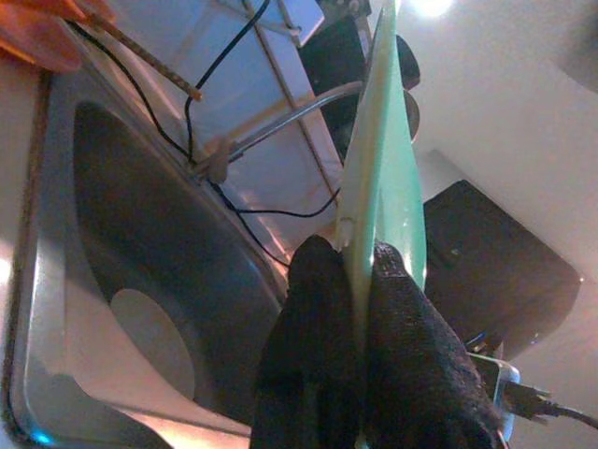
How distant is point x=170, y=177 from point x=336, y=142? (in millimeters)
Somewhere around 323 millimeters.
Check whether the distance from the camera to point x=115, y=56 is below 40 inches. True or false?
True
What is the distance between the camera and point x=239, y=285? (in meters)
It's roughly 0.659 meters from the lens.
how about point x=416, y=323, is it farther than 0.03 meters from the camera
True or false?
True
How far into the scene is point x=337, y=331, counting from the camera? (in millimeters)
Close to 64 millimeters.
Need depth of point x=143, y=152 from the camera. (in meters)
Somewhere near 0.475 meters.
